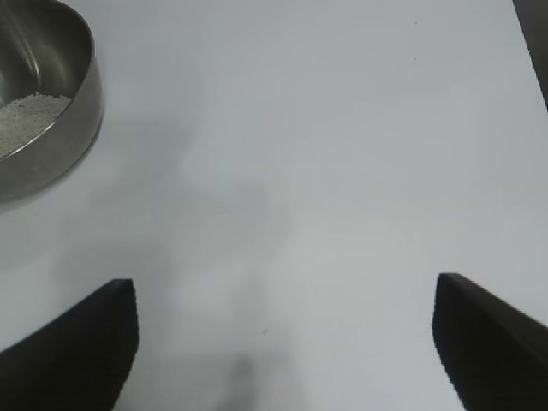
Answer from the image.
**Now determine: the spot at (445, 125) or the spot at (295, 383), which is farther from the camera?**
spot at (445, 125)

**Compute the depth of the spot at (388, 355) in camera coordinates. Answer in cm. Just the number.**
30.4

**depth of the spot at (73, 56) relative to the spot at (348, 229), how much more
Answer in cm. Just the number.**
5.8

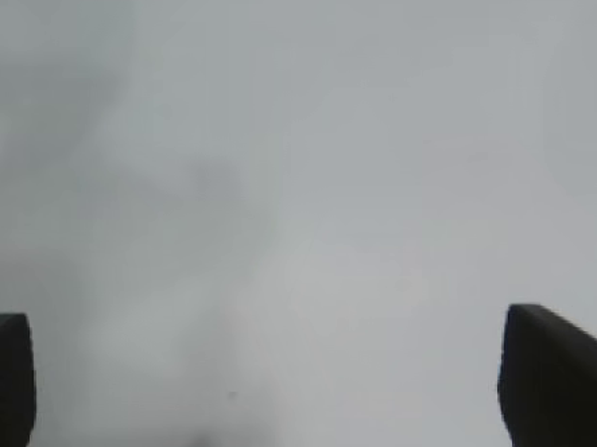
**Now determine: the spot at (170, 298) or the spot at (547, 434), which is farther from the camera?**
spot at (170, 298)

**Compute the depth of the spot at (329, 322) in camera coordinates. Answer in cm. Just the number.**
33.6

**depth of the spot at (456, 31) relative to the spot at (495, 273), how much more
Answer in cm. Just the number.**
7.4

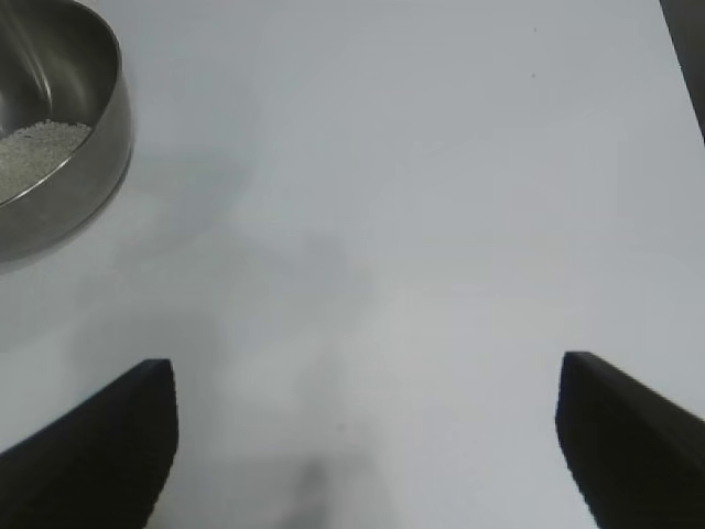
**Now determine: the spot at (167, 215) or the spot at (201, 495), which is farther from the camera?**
spot at (167, 215)

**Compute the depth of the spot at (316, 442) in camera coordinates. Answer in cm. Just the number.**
30.9

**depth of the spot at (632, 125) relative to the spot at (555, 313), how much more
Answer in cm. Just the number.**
7.7

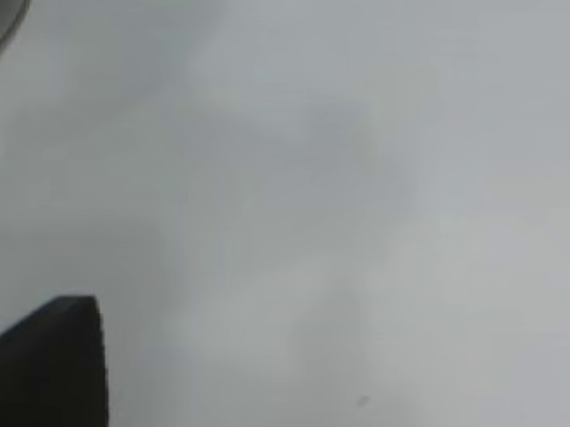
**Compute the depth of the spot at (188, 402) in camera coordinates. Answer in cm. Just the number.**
32.7

